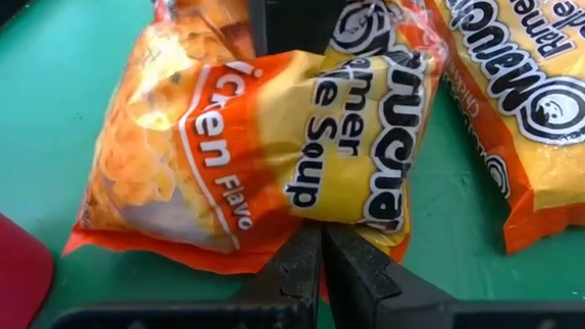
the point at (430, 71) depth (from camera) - 89 mm.
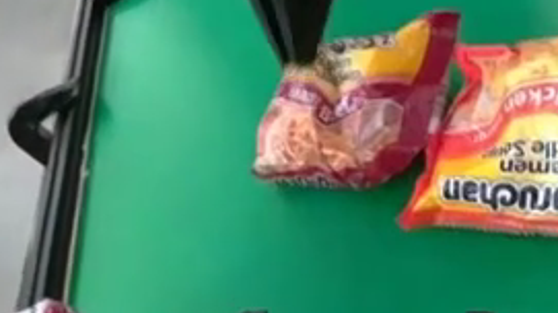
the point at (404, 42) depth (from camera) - 380 mm.
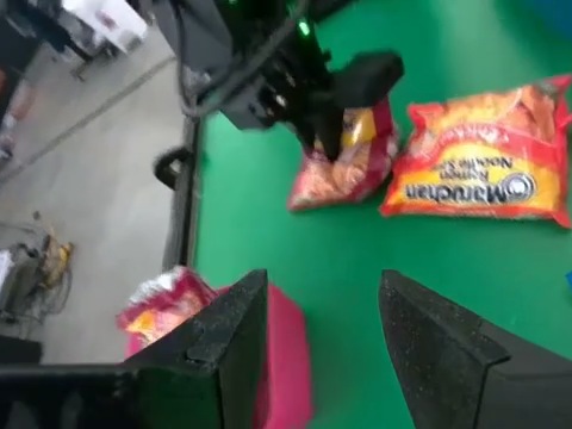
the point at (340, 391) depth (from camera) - 321 mm.
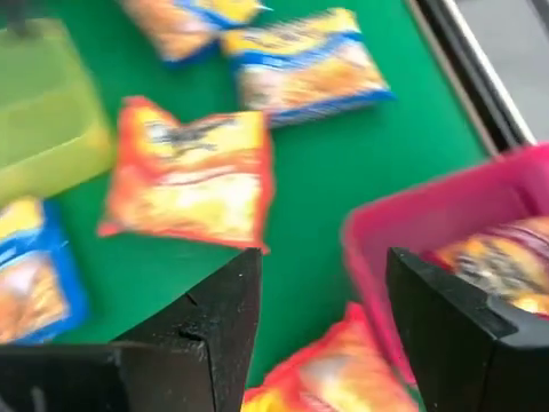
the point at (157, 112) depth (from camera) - 310 mm.
